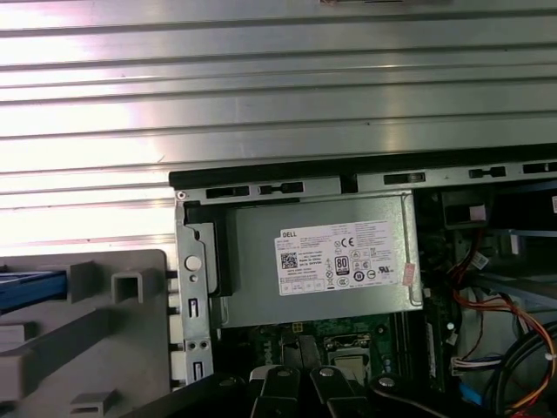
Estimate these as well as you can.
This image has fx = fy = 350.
<question>What's nearer the camera in this picture, point [451, 196] or point [527, 366]?</question>
<answer>point [451, 196]</answer>
<question>From the camera, how far is point [140, 88]? Use m. Just the number.</question>
<answer>0.383</answer>
<question>Measure how far point [140, 88] and point [302, 87] are from each other. Use m. Just the number.</question>
<answer>0.182</answer>
<question>What is the depth value of point [180, 347]? Use m. Just the number.</question>
<answer>0.374</answer>
<question>How much distance separates the camera from point [302, 87]? Use m. Just the number.</question>
<answer>0.388</answer>
<question>What's the z-distance of point [58, 208] from the camera? Use m. Just the number.</question>
<answer>0.377</answer>
<question>What's the depth to point [75, 158]? Use m. Just the number.</question>
<answer>0.379</answer>
<question>Checking: how far is point [180, 347] from point [58, 208]? Use m. Just the number.</question>
<answer>0.203</answer>
